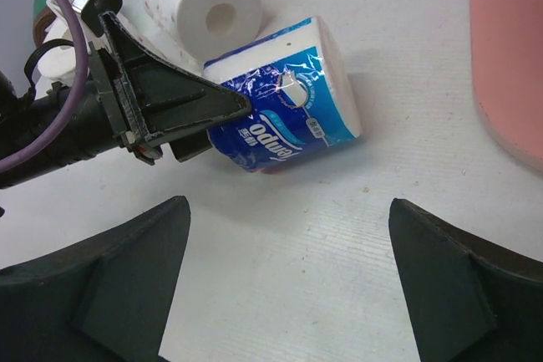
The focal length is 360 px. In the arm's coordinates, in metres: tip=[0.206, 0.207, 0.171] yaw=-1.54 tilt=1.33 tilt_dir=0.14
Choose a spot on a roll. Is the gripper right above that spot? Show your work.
Roll: at (286, 119)
Spot straight below the gripper: (375, 265)
Error right in the picture: about -0.041 m
Error up in the picture: about 0.098 m
Picture right, in the arm's axes = (cos(yaw), sin(yaw)) = (cos(-1.54), sin(-1.54)) = (0.031, -1.000)
Picture up, in the arm's axes = (-sin(yaw), cos(yaw)) = (1.000, 0.031)
Move = error right * picture right + error up * picture up = -0.041 * (0.031, -1.000) + 0.098 * (1.000, 0.031) = (0.097, 0.044) m
Target = tip + move = (0.206, 0.207) + (0.097, 0.044) = (0.303, 0.251) m
Length of the move = sqrt(0.097^2 + 0.044^2) = 0.107 m
Lined up (within 0.02 m)? 0.107 >= 0.02, so no
